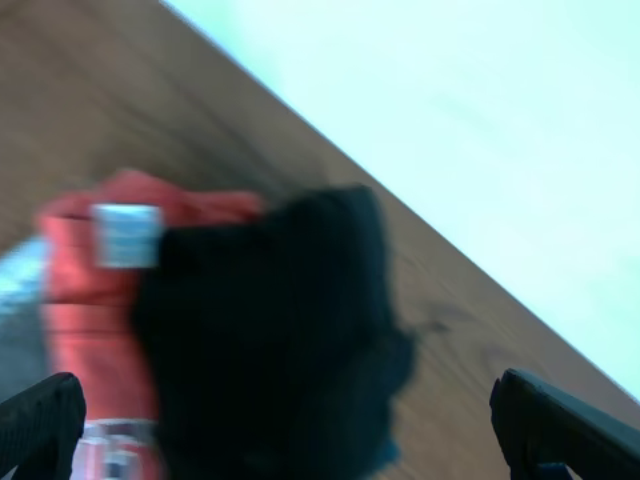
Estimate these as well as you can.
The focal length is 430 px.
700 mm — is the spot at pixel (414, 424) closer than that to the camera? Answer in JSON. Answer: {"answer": true}
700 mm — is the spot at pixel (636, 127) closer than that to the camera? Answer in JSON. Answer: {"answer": true}
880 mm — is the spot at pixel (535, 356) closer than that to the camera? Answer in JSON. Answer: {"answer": true}
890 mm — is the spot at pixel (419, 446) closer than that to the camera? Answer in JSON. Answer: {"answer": true}
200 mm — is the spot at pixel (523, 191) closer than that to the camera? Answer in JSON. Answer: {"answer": false}
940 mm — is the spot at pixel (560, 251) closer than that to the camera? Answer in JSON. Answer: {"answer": true}
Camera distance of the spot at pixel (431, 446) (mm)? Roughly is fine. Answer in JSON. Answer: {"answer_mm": 447}
